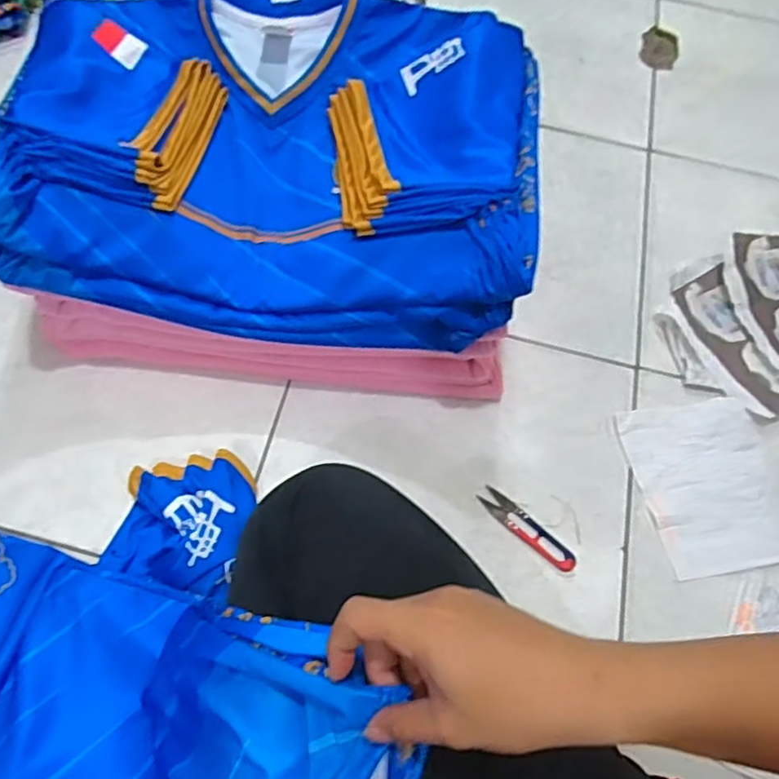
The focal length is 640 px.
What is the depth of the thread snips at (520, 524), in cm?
67.9
